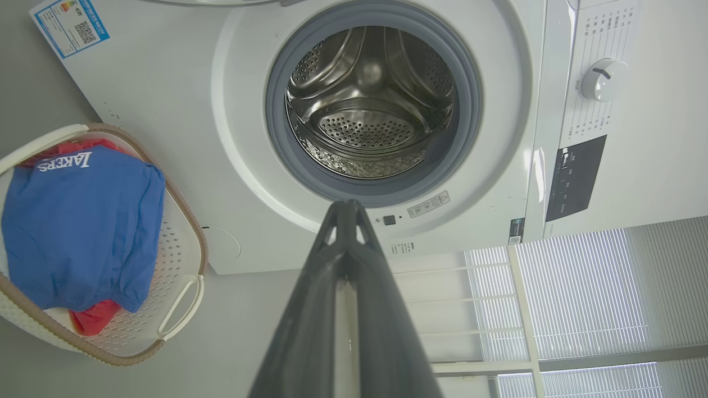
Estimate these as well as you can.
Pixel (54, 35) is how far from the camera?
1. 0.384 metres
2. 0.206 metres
1
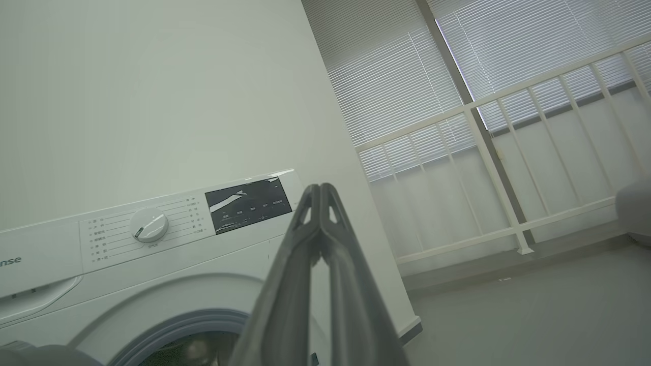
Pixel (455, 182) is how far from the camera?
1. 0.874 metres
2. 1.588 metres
2
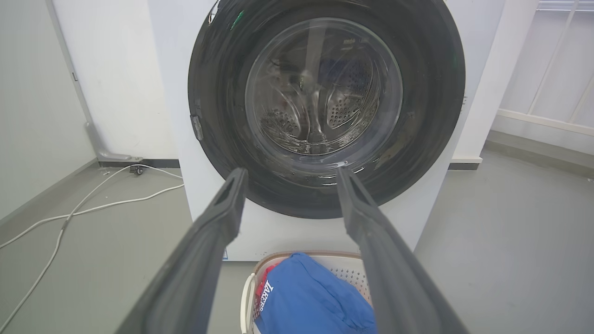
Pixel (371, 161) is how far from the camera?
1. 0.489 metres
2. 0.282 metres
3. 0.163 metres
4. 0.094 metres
1
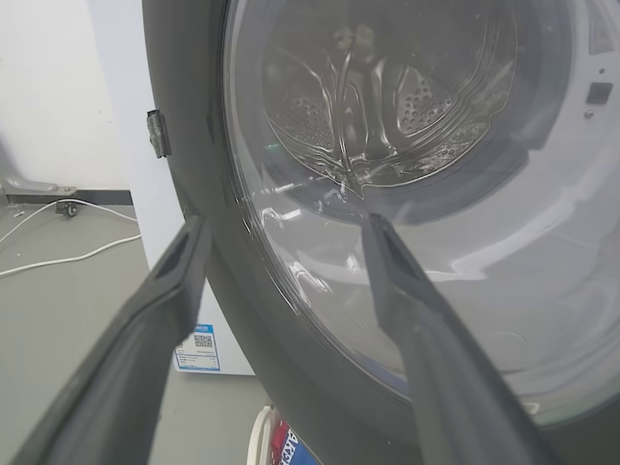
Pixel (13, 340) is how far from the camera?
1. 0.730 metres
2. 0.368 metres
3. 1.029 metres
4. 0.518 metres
1
